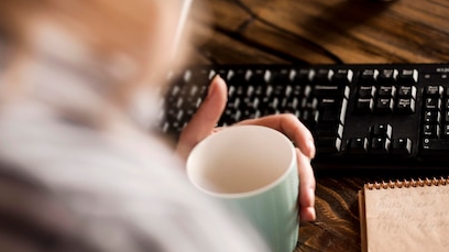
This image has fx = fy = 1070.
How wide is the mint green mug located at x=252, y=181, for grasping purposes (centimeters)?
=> about 7.8 centimeters
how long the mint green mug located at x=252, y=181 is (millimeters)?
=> about 118 millimeters
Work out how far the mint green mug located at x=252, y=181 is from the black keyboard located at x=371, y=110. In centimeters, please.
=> about 15.4 centimeters
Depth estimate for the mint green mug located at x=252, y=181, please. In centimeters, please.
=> about 94.5 centimeters
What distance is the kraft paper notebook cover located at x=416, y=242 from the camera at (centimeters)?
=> about 91.8 centimeters
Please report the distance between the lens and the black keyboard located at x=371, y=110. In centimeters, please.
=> about 102.7 centimeters
